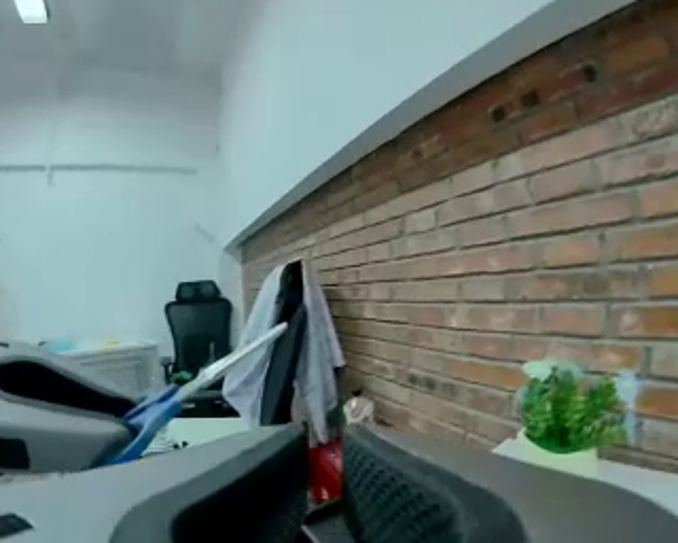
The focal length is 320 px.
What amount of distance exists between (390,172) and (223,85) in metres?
2.658

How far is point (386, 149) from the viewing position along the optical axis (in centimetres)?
92.9

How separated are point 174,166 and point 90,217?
866mm

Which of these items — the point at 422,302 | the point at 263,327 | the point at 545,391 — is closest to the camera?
the point at 545,391

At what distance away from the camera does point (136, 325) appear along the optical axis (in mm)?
2315

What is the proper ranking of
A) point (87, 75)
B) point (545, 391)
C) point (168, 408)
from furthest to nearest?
point (87, 75)
point (545, 391)
point (168, 408)

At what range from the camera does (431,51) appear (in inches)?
21.80

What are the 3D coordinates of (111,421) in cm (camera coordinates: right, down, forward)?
(-12.7, 8.5, 14.6)

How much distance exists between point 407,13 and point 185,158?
2645 mm

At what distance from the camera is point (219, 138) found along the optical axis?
9.120 feet

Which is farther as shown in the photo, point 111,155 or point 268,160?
point 111,155

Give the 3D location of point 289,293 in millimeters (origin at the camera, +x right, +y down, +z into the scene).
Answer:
(-166, 75, 1055)

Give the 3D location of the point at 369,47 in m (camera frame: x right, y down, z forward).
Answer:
(0.084, -0.580, 0.727)

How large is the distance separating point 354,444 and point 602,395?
40.9 cm

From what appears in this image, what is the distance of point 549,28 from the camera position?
0.395 metres

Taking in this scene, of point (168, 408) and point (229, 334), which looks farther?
point (229, 334)

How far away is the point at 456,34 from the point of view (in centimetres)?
49.4

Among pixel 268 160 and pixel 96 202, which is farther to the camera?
pixel 96 202

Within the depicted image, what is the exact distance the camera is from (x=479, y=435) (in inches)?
25.85

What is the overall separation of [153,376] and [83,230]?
52.90 inches

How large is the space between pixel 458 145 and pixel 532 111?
0.194m

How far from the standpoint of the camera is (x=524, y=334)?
0.577 meters

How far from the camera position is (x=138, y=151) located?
96.35 inches
